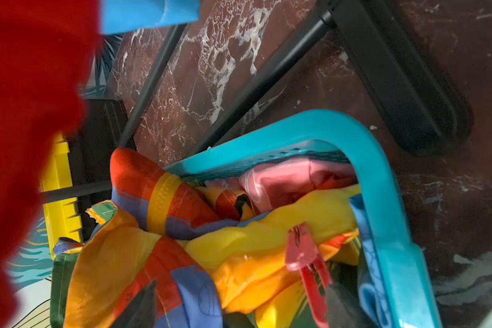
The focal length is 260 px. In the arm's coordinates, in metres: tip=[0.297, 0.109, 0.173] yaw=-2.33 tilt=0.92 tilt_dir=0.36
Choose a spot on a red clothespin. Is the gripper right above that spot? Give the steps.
Red clothespin: at (307, 266)
Where the gripper would land: (311, 258)
Error right in the image ~ -0.002 m
Error up in the image ~ -0.004 m
Image right, in the arm's axes = (cos(yaw), sin(yaw)) = (cos(-2.33), sin(-2.33)) = (-0.688, -0.725)
Image up, in the arm's axes = (-sin(yaw), cos(yaw)) = (0.725, -0.688)
Move = error right * image right + error up * image up = -0.002 * (-0.688, -0.725) + (-0.004) * (0.725, -0.688) = (-0.002, 0.004) m
Goal = tip + move = (0.297, 0.109) + (-0.002, 0.004) = (0.295, 0.113) m
Distance to move = sqrt((-0.002)**2 + 0.004**2) = 0.004 m
Lined up (within 0.02 m)? 0.004 < 0.02, so yes
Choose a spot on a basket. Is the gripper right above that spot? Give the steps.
Basket: at (378, 168)
Where the gripper would land: (311, 258)
Error right in the image ~ 0.021 m
Error up in the image ~ 0.040 m
Image right, in the arm's axes = (cos(yaw), sin(yaw)) = (cos(-2.33), sin(-2.33)) = (-0.688, -0.725)
Image up, in the arm's axes = (-sin(yaw), cos(yaw)) = (0.725, -0.688)
Move = error right * image right + error up * image up = 0.021 * (-0.688, -0.725) + 0.040 * (0.725, -0.688) = (0.015, -0.043) m
Goal = tip + move = (0.297, 0.109) + (0.015, -0.043) = (0.312, 0.066) m
Distance to move = sqrt(0.015**2 + (-0.043)**2) = 0.046 m
Lined up (within 0.02 m)? 0.046 >= 0.02, so no
